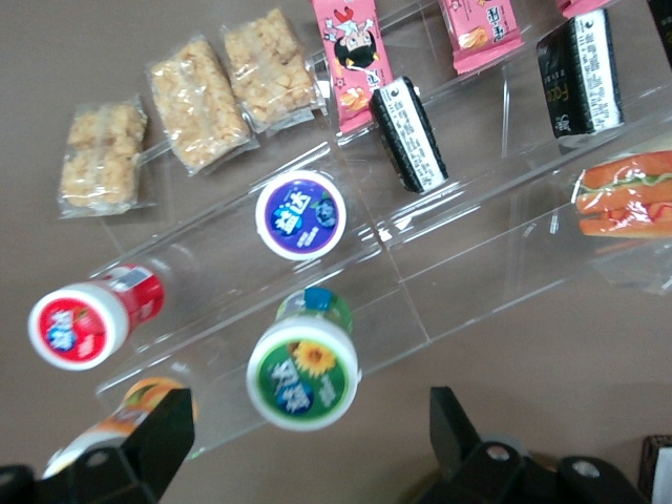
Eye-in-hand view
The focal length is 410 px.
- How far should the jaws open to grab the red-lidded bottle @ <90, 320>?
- about 0.050m
